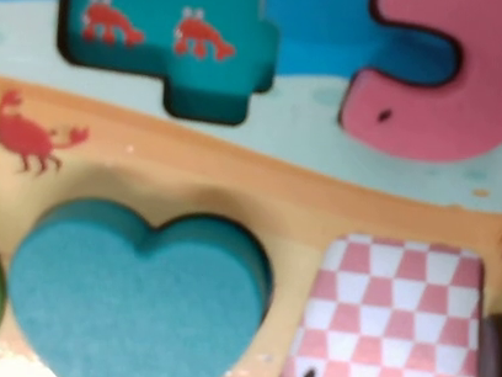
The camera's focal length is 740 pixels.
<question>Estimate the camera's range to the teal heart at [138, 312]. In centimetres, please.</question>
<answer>11.1 centimetres</answer>
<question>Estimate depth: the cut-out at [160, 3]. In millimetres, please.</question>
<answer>107 millimetres</answer>
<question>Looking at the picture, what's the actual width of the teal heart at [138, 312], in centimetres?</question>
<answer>3.5 centimetres</answer>
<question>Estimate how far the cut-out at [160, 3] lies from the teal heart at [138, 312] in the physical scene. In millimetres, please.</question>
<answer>45 millimetres</answer>
